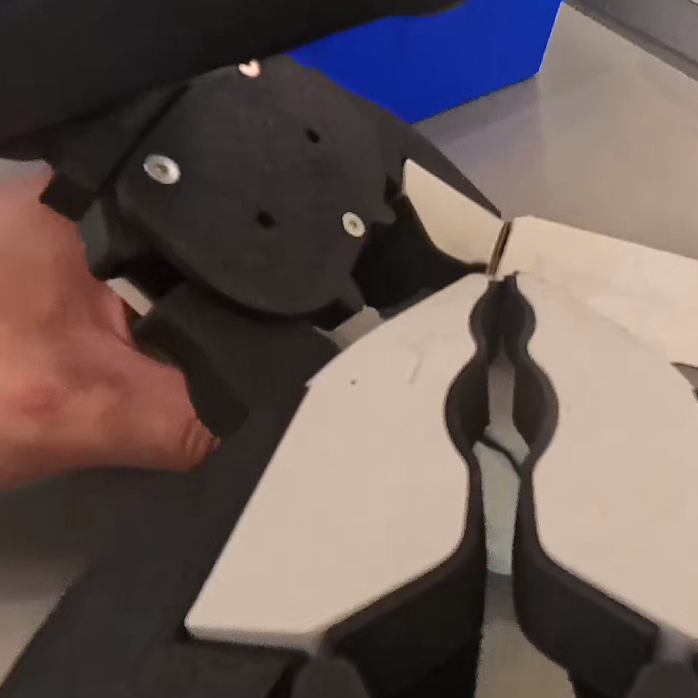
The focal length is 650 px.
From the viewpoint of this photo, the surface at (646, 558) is 6.5 centimetres away.
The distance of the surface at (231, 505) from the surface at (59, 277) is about 10.3 centimetres.
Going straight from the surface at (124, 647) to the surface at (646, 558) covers 5.3 centimetres.
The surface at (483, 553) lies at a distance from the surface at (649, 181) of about 32.9 centimetres.
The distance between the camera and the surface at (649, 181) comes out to 34.5 centimetres.
